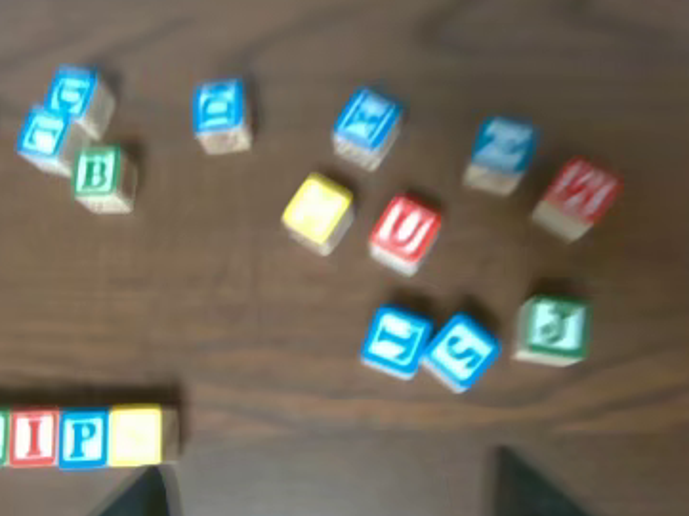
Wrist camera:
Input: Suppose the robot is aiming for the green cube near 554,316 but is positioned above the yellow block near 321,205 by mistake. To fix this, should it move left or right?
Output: right
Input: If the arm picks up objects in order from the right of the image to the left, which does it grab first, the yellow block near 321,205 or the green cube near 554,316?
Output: the green cube
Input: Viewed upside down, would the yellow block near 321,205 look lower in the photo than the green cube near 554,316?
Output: yes
